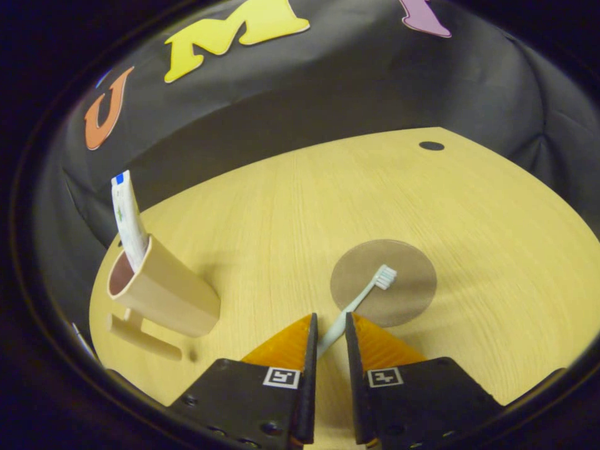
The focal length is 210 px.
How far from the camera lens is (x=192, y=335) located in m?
0.16

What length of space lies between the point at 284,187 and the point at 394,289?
255 mm

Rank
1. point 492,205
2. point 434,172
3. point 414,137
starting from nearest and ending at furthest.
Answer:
point 492,205
point 434,172
point 414,137

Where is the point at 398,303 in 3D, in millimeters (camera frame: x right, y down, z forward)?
(78, 74, 137)

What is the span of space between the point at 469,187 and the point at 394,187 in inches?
4.75

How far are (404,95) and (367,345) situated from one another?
54.0 centimetres

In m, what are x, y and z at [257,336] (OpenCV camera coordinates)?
(-0.044, 0.113, 0.153)

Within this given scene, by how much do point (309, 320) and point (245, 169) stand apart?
42.9 cm

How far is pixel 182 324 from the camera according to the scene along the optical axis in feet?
0.46

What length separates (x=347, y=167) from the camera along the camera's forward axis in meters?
0.34

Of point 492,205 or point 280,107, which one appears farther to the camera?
point 280,107

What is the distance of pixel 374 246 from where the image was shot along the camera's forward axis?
0.19m

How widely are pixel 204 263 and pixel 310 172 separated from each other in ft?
0.82

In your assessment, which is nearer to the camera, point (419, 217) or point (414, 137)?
point (419, 217)

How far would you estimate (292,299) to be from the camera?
174 mm

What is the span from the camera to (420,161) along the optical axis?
0.29 meters

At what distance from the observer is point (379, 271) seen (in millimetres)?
166

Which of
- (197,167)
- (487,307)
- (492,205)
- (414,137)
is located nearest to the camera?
(487,307)

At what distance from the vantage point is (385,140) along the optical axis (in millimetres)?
390

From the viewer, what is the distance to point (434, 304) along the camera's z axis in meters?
0.12

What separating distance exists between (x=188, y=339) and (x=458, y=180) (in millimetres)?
438

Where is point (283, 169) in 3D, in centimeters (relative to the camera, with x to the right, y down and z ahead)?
(-3.7, -13.1, 40.0)
